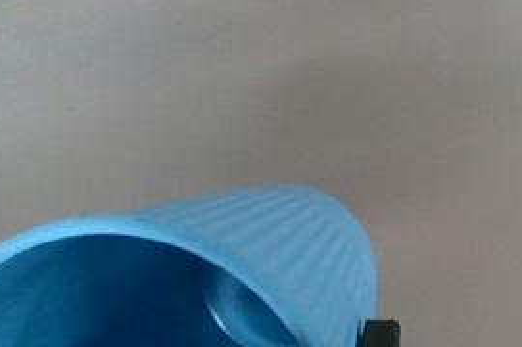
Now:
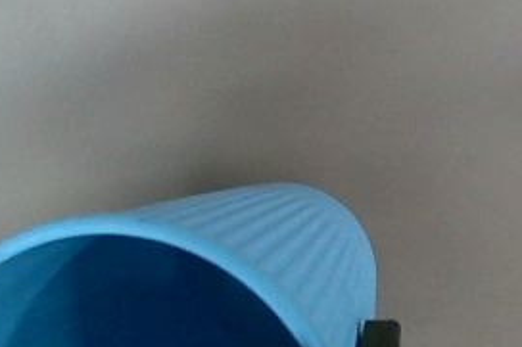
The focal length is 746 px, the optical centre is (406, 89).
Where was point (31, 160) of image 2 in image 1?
out of view
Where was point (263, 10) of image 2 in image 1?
out of view
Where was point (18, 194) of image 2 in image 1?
out of view
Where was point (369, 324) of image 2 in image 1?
on the gripper
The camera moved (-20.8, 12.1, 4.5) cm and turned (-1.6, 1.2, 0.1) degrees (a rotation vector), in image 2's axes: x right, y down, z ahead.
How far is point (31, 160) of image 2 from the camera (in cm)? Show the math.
Same point in image 1: out of view, so can't triangulate
Estimated depth ≈ 43.6 cm
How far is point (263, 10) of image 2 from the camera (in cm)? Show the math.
Same point in image 1: out of view, so can't triangulate
Estimated depth ≈ 40.0 cm
